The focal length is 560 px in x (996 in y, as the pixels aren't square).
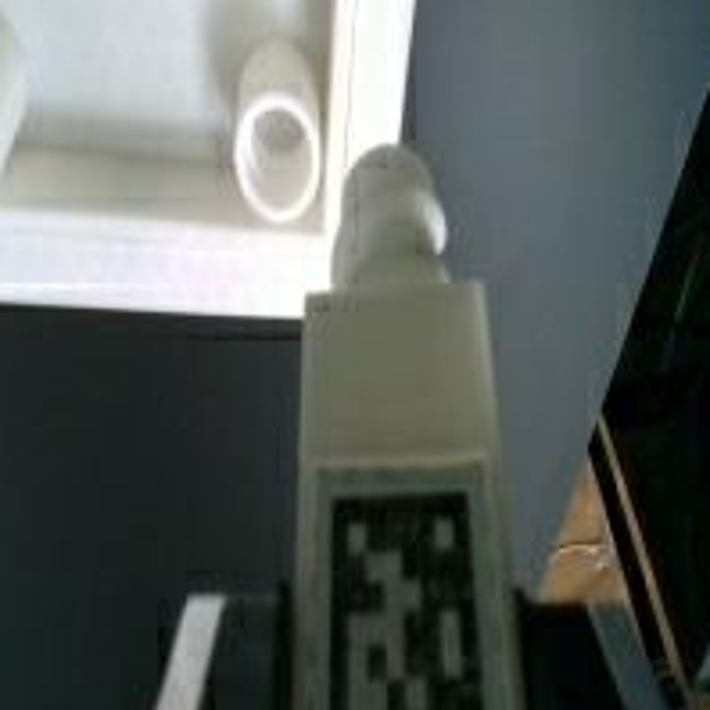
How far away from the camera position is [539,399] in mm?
328

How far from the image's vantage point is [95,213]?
22.1cm

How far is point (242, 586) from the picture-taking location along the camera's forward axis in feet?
1.209

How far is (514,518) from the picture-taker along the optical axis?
0.369 metres

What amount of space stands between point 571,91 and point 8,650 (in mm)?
382

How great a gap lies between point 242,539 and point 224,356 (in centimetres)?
8.5

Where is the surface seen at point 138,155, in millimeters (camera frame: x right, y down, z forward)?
(-91, -47, 239)

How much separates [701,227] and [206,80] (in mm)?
1159

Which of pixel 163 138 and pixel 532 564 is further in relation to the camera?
pixel 532 564

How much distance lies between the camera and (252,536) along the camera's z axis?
350 mm

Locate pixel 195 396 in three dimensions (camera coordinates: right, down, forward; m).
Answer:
(-0.084, 0.012, 0.302)

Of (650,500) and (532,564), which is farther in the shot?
(650,500)

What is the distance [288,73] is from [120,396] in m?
0.145

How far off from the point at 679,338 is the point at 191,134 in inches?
48.61

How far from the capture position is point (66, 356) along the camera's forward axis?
0.929 feet

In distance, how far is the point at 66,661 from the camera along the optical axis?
0.381m

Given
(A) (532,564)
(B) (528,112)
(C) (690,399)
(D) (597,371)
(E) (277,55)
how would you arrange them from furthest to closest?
(C) (690,399) → (A) (532,564) → (D) (597,371) → (B) (528,112) → (E) (277,55)

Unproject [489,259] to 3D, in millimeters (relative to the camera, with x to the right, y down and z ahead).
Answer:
(68, -27, 285)

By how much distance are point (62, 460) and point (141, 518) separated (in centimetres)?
4.6

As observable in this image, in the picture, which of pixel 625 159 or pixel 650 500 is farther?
pixel 650 500

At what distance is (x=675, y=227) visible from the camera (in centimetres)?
112.6

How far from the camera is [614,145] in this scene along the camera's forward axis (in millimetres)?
265

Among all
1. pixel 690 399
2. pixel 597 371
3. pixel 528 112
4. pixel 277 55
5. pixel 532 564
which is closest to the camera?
pixel 277 55
